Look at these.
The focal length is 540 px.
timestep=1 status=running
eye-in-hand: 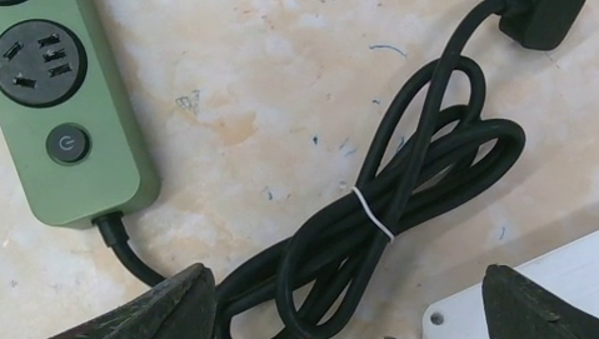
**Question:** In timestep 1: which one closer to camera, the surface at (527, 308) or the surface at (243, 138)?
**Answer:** the surface at (527, 308)

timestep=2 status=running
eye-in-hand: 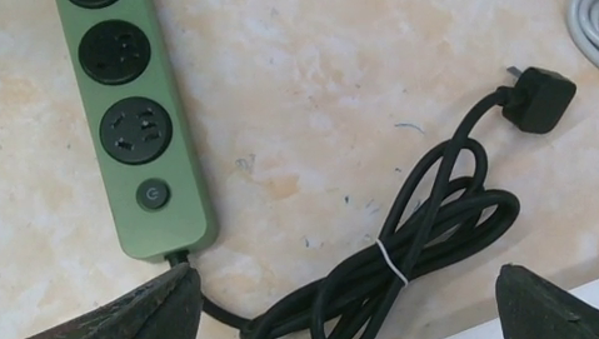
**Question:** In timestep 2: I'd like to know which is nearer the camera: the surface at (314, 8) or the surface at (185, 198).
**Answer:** the surface at (185, 198)

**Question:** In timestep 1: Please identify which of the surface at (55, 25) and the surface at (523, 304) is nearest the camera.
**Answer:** the surface at (523, 304)

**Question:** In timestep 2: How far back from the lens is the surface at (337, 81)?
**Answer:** 330 millimetres

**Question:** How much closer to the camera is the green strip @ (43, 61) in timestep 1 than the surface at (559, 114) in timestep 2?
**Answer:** 68 millimetres

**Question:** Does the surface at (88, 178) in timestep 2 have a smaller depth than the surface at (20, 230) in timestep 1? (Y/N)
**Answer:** N

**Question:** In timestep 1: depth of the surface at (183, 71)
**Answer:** 266 millimetres

